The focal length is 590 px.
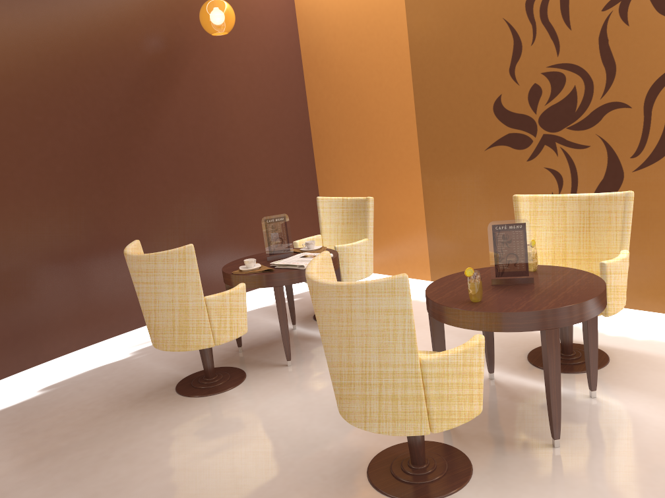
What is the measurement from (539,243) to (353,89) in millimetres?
2683

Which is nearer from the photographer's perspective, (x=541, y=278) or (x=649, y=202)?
(x=541, y=278)

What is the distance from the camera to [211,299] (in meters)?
3.56

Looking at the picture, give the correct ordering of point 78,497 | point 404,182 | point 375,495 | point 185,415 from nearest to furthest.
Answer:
point 375,495 → point 78,497 → point 185,415 → point 404,182

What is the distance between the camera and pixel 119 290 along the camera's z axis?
500 centimetres

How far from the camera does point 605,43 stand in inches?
151

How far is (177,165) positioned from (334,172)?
1683mm

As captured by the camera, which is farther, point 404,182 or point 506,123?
point 404,182

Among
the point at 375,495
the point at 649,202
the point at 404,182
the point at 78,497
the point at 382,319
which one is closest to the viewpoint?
the point at 382,319

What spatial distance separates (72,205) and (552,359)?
3.78m

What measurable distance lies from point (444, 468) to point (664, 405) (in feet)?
4.08

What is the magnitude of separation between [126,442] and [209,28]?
3324 mm

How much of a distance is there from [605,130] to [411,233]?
6.71 feet

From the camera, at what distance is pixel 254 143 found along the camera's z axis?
5903mm

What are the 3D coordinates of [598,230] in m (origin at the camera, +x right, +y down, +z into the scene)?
(1.66, -0.12, 3.66)

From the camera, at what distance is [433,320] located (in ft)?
9.69

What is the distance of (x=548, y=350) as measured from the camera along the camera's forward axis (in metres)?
2.59

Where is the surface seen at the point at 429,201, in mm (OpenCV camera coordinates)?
(876, -428, 5298)

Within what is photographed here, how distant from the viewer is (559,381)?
2629 millimetres

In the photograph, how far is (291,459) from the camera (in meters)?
2.89

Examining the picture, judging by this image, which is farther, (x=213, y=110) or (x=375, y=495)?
(x=213, y=110)

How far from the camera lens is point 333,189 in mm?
6283

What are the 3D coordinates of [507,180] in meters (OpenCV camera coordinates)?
(1.39, -0.54, 4.63)
